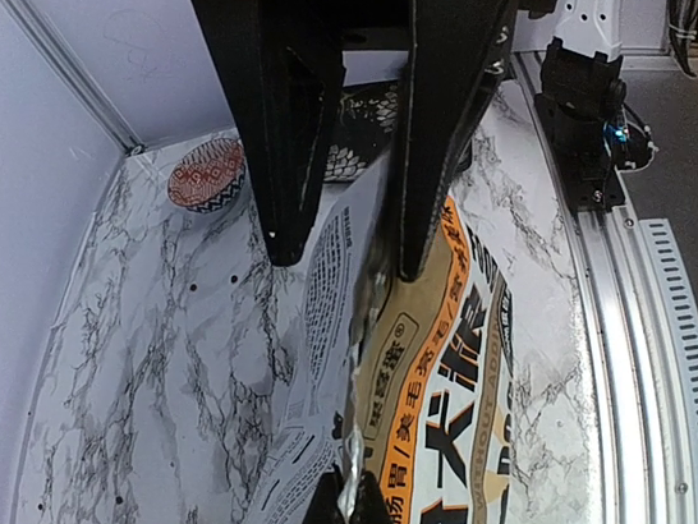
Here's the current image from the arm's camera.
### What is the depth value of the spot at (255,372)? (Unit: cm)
43.5

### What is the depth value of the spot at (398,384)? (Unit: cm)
13.1

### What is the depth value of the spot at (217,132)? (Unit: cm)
68.7

